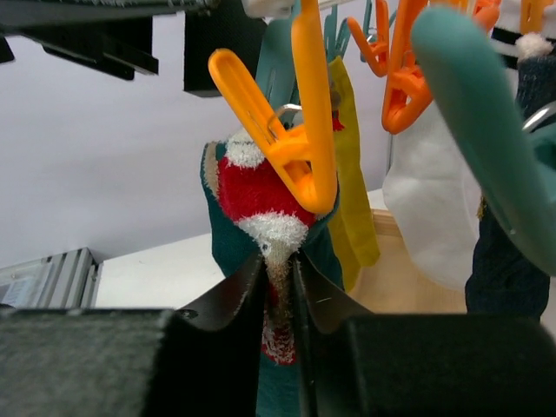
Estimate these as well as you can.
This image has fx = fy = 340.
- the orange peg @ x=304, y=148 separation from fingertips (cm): 5.5
